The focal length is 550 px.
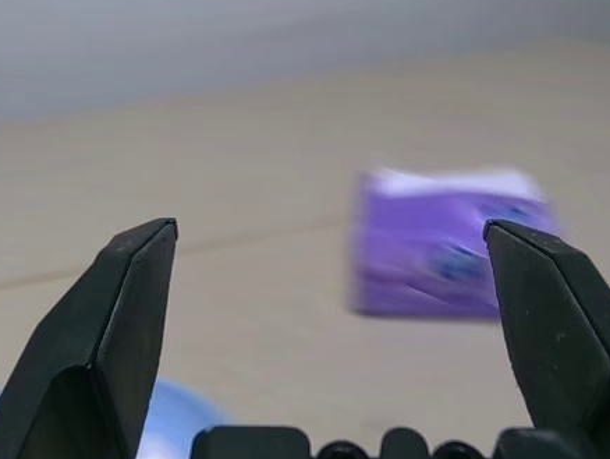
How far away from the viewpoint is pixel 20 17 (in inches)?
43.17

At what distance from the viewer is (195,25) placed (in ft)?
3.87

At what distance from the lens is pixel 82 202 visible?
584mm

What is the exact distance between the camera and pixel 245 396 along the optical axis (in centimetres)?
30.5

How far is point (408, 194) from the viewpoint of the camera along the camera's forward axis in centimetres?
37.0

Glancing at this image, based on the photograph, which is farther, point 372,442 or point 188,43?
point 188,43

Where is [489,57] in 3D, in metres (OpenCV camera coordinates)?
(0.370, -0.345, 1.082)

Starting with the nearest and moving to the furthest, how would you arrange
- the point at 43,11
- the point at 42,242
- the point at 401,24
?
the point at 42,242 < the point at 43,11 < the point at 401,24

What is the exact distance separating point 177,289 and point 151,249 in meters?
0.31

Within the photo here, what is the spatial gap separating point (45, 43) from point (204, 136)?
1.977 feet

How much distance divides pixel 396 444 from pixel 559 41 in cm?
132.8

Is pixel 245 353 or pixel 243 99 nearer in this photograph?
pixel 245 353

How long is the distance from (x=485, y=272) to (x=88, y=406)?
28.1cm

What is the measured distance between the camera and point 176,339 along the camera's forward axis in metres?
0.35

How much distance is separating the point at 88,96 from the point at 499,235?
1.24 metres

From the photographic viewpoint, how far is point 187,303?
39.2cm

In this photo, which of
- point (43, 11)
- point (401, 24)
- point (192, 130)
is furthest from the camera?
point (401, 24)

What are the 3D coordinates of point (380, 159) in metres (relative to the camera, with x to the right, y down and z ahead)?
(0.086, -0.080, 0.619)

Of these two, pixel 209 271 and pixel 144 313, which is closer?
pixel 144 313

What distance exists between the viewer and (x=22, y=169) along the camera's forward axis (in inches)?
28.05

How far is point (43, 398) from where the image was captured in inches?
2.80

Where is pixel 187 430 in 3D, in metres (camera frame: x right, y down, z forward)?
(-0.055, 0.094, 0.259)

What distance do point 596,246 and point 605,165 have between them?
17.2 centimetres
